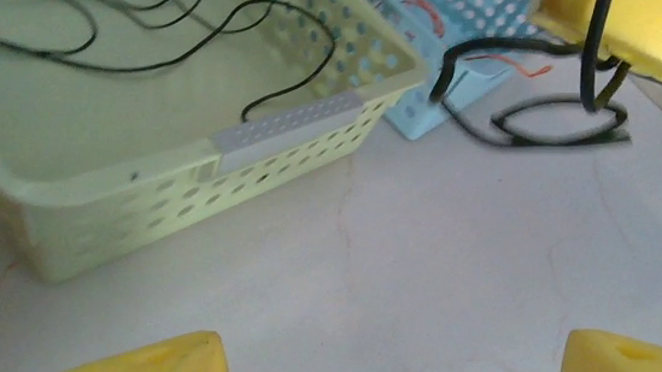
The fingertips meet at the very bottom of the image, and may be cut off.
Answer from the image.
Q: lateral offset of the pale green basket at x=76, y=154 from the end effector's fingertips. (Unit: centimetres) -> Looks like 15.6 centimetres left.
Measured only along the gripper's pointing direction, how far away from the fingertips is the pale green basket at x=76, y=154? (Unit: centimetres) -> 14.4 centimetres ahead.
